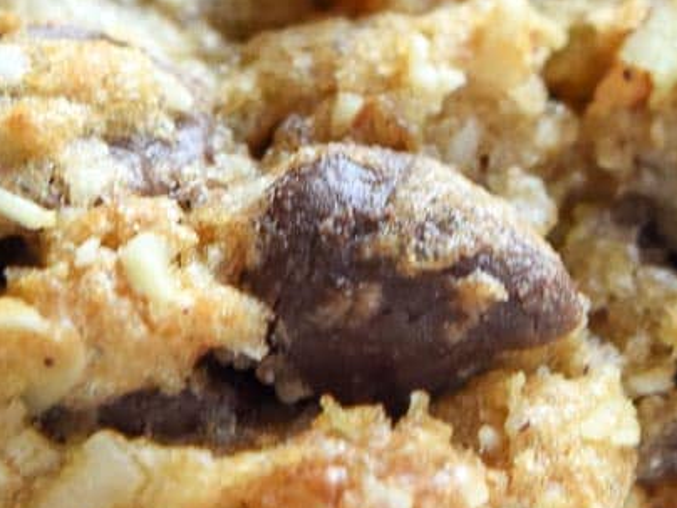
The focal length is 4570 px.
Side to side, the width of the chocolate chip at pixel [397, 279] is about 0.012 m.
